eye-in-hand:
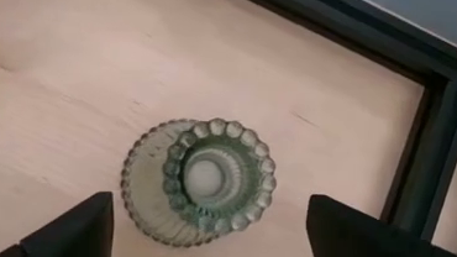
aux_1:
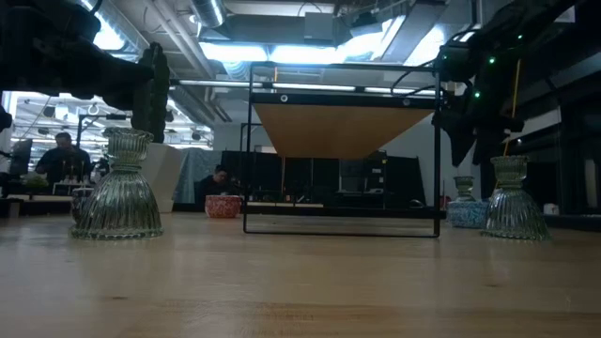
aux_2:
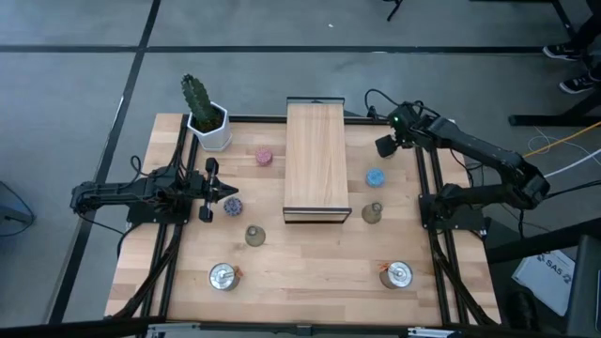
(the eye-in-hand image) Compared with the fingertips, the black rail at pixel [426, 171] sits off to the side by 0.130 metres right.
